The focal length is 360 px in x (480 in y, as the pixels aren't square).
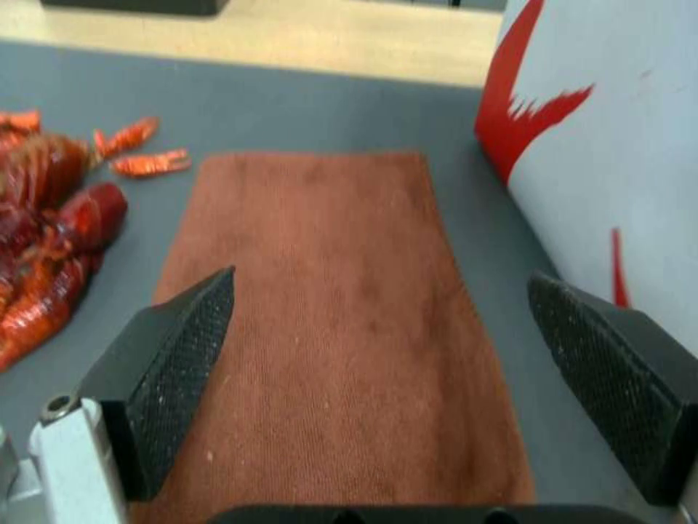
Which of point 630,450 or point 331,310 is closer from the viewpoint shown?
point 630,450

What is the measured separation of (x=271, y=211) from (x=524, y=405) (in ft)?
0.511

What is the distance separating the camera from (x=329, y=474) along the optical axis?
5.11 inches

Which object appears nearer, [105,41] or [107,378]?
[107,378]

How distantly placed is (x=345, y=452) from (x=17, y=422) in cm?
13.6

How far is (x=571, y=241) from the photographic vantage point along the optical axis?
0.178m

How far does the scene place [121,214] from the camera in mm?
208

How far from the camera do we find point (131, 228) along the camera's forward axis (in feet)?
0.714

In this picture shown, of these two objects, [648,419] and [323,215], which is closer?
[648,419]

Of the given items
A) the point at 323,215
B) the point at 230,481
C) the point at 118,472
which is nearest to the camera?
the point at 118,472

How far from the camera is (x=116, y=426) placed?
6.8 centimetres

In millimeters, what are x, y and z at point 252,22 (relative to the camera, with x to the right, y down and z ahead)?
(-132, -244, 474)

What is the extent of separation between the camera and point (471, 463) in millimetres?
140

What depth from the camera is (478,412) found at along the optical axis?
153mm

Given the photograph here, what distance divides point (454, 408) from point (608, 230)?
3.50 inches

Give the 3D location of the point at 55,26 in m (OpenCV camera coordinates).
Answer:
(-0.352, -0.212, 0.420)

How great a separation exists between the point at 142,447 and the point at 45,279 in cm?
14.4

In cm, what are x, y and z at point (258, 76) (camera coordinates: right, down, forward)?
(-9.5, -14.5, 36.3)

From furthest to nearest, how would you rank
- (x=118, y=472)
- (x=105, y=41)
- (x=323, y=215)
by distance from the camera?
(x=105, y=41)
(x=323, y=215)
(x=118, y=472)

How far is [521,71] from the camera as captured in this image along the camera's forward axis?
21.9 centimetres

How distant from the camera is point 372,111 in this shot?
0.329 m

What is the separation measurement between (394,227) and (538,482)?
0.392ft

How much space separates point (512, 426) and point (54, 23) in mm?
571
